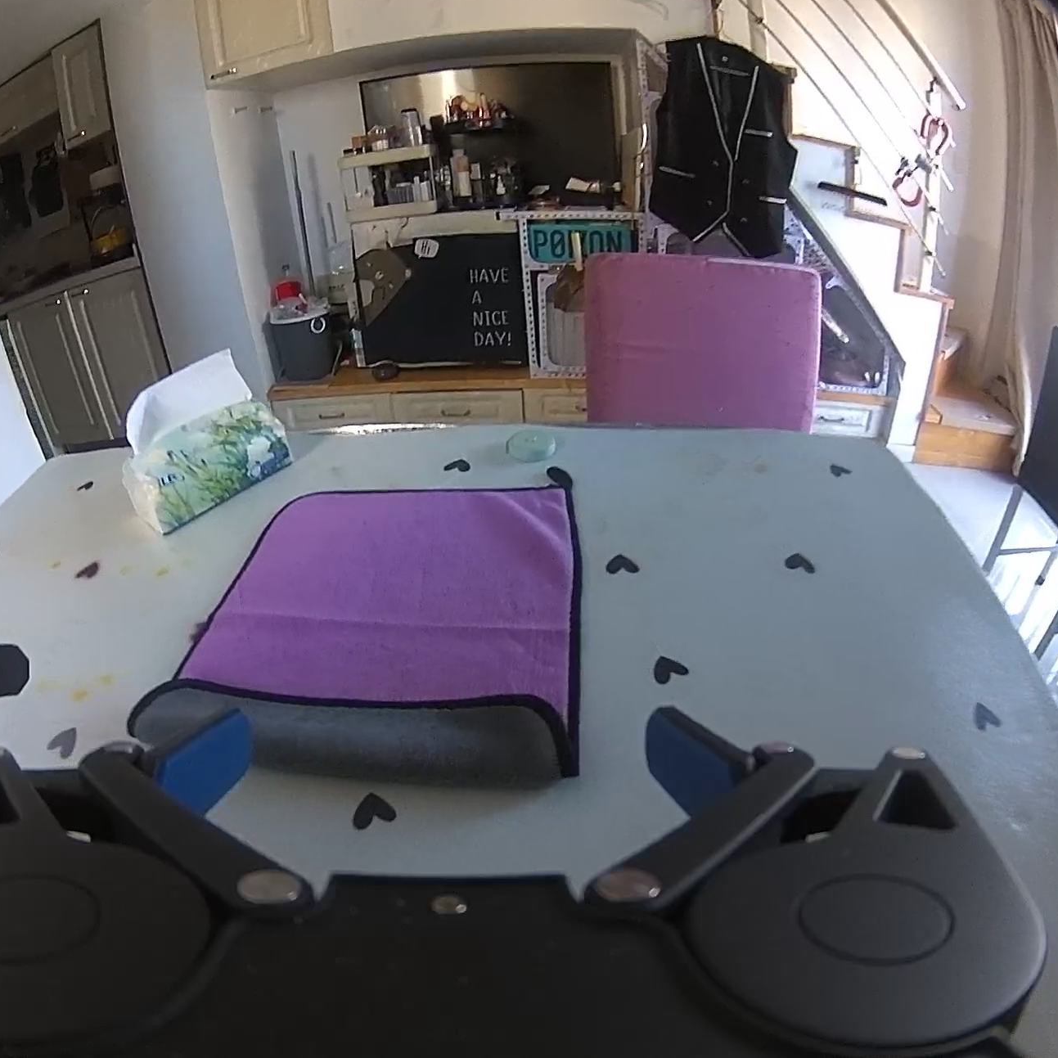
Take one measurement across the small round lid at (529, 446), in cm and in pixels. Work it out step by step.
True size ≈ 5.5 cm
Endpoints: (505, 446), (556, 446)
Apparent size = 556 − 505 = 51 px
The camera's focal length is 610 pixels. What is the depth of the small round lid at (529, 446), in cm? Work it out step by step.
Distance from the camera = focal length × true size / apparent size = 610 × 5.5 / 51 = 65.8 cm
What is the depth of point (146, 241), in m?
1.912
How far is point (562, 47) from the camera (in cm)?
155.8
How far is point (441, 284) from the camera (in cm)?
199.5
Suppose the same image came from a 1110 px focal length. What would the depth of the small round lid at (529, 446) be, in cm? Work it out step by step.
Distance from the camera = focal length × true size / apparent size = 1110 × 5.5 / 51 = 119.7 cm
